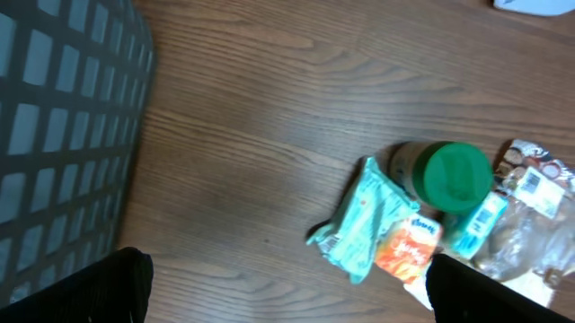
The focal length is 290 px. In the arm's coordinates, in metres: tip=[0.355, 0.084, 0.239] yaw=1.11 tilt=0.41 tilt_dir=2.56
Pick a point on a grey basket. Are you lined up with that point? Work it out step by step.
Grey basket: at (78, 55)
Going straight down, the gripper lands at: (276, 181)
Gap right in the picture ≈ -0.121 m
Gap up in the picture ≈ 0.094 m
Picture right, in the arm's axes = (cos(yaw), sin(yaw)) = (cos(1.11), sin(1.11)) = (0.445, 0.896)
Picture up, in the arm's axes = (-sin(yaw), cos(yaw)) = (-0.896, 0.445)
Move = gap right × picture right + gap up × picture up = -0.121 × (0.445, 0.896) + 0.094 × (-0.896, 0.445) = (-0.138, -0.067) m
New position = tip + move = (0.355, 0.084) + (-0.138, -0.067) = (0.217, 0.017) m
Length of the move = √((-0.138)² + (-0.067)²) = 0.153 m
Lined up (within 0.02 m)? 0.153 ≥ 0.02, so no
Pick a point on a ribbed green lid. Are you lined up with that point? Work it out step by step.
Ribbed green lid: at (452, 169)
Going straight down, the gripper lands at: (276, 181)
Gap right in the picture ≈ 0.156 m
Gap up in the picture ≈ 0.021 m
Picture right, in the arm's axes = (cos(yaw), sin(yaw)) = (cos(1.11), sin(1.11)) = (0.445, 0.896)
Picture up, in the arm's axes = (-sin(yaw), cos(yaw)) = (-0.896, 0.445)
Move = gap right × picture right + gap up × picture up = 0.156 × (0.445, 0.896) + 0.021 × (-0.896, 0.445) = (0.051, 0.149) m
New position = tip + move = (0.355, 0.084) + (0.051, 0.149) = (0.406, 0.233) m
Length of the move = √(0.051² + 0.149²) = 0.157 m
Lined up (within 0.02 m)? 0.157 ≥ 0.02, so no
